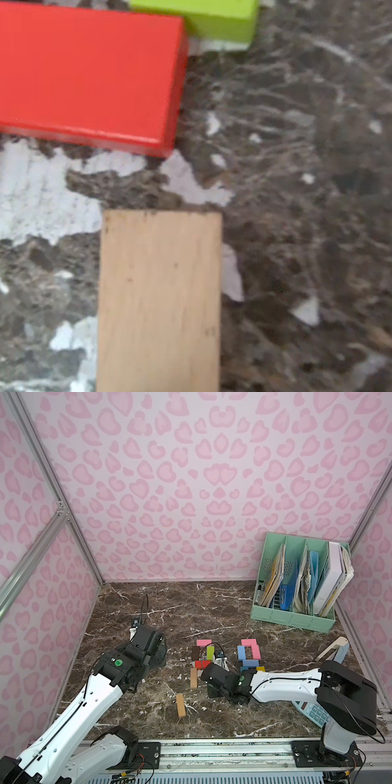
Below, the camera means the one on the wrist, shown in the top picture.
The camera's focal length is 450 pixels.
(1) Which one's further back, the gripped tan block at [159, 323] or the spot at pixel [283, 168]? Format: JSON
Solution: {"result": "spot at pixel [283, 168]"}
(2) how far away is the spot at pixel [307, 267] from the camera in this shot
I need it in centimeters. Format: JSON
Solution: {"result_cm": 11}
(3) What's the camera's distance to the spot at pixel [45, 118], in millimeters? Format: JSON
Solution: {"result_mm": 106}
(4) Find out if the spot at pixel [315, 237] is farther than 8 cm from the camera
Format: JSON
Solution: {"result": true}
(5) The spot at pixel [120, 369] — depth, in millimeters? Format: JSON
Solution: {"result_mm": 87}
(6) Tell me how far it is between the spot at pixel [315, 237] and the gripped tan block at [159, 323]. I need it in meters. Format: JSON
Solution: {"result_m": 0.05}
